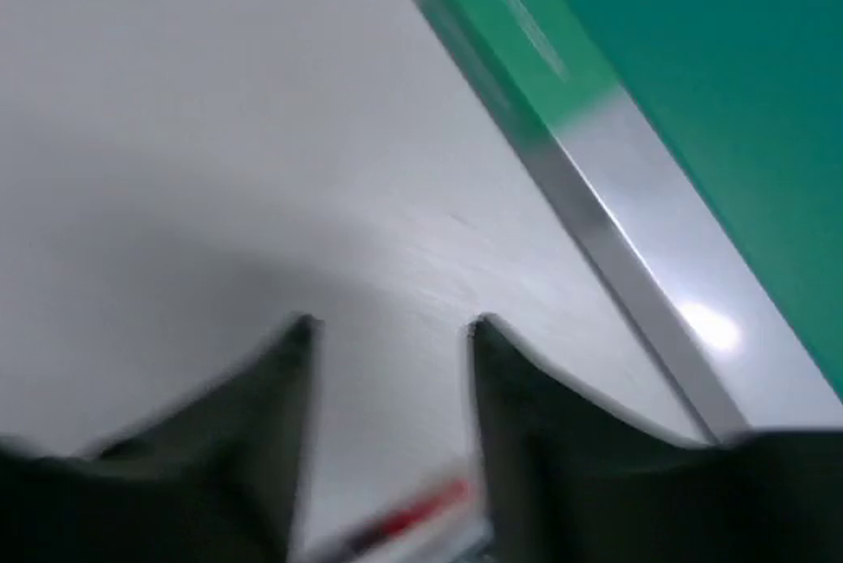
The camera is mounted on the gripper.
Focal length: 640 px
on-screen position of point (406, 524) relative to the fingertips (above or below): below
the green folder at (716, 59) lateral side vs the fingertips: right
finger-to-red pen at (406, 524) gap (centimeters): 15
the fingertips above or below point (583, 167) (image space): below
